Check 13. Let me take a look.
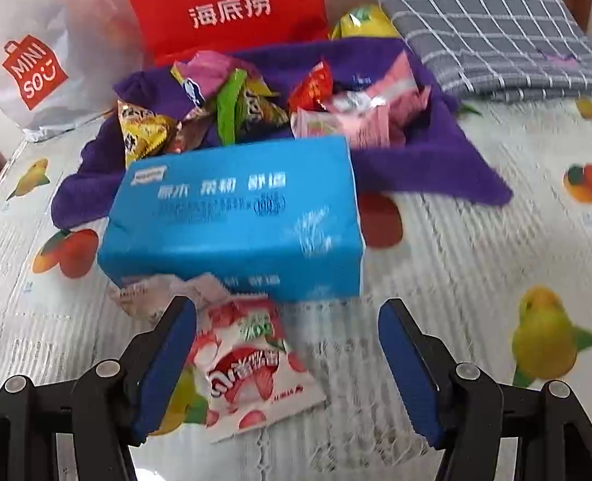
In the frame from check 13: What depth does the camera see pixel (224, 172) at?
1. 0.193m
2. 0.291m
1.
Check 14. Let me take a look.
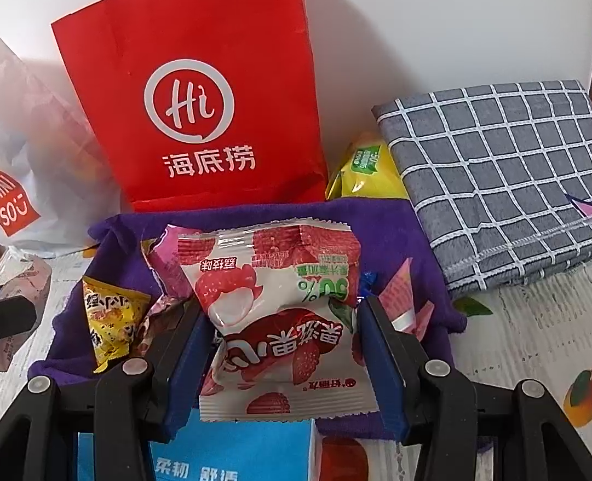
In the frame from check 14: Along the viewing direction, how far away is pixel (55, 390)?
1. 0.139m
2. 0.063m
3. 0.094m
2.
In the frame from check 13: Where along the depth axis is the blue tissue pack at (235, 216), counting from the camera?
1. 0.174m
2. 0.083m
1.
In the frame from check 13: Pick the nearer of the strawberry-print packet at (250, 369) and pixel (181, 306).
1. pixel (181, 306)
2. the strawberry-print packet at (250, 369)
1.
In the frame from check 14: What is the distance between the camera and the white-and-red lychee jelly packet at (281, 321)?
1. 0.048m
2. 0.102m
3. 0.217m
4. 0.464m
2.
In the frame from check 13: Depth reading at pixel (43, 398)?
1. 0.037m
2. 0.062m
2.
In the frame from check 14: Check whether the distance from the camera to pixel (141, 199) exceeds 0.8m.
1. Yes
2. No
2.
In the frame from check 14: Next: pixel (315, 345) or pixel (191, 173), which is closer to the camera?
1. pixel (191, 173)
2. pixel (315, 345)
2.
